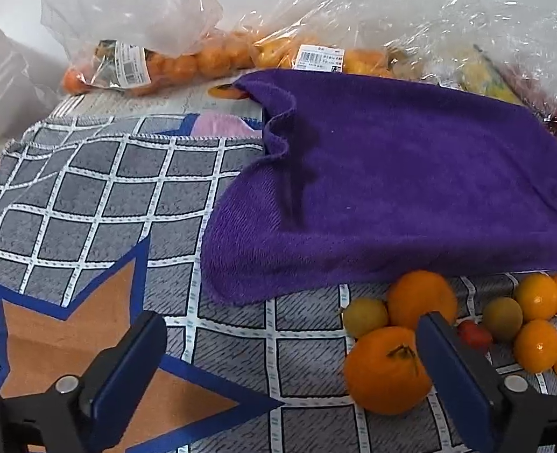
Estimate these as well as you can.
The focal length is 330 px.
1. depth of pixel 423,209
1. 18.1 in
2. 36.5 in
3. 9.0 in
3
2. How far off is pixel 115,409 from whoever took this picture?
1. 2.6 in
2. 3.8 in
1
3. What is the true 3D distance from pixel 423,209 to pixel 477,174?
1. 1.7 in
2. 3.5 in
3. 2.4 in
2
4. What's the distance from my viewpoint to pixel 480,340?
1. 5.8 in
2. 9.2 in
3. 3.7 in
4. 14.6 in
1
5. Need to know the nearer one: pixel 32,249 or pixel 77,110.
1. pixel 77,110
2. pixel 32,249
2
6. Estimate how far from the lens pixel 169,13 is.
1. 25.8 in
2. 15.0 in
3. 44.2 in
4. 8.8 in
4
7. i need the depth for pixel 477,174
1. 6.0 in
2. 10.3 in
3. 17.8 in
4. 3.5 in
2
